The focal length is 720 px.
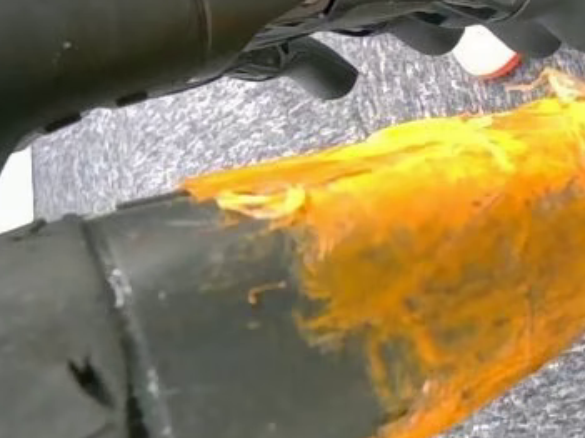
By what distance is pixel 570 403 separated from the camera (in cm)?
59.2

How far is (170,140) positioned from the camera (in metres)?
1.048

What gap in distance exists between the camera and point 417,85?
738mm

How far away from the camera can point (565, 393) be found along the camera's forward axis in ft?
1.955

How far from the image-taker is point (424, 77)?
733mm

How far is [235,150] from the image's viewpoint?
0.944 meters
